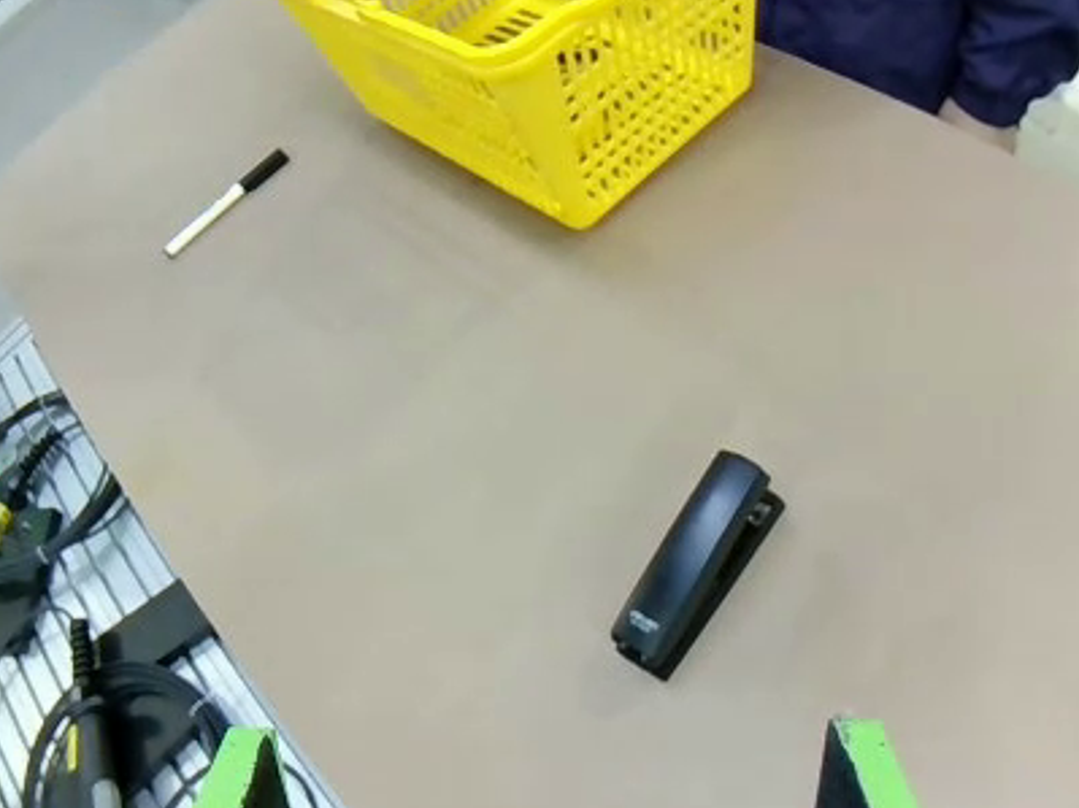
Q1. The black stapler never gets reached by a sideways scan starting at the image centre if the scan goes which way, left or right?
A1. Left

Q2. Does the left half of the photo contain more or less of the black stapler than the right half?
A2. Less

